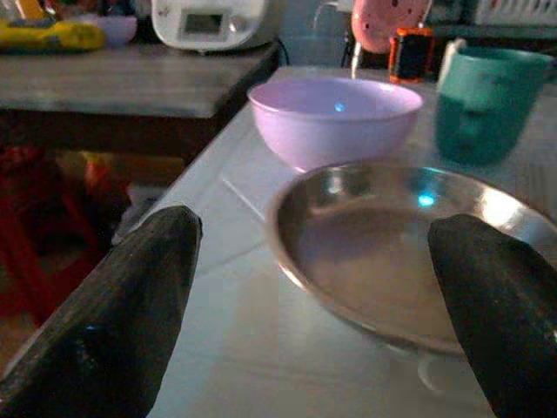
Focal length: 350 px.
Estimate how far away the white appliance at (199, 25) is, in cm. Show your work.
Actual size ≈ 30.5 cm
Endpoints: (153, 25), (279, 25)
Size in the image = 279 − 153 = 126 px
Distance = focal length × actual size ÷ size in the image = 350 × 30.5 ÷ 126 = 84.7 cm
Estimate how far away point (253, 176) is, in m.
0.314
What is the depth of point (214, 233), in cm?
24.1
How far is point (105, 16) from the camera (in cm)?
100.8
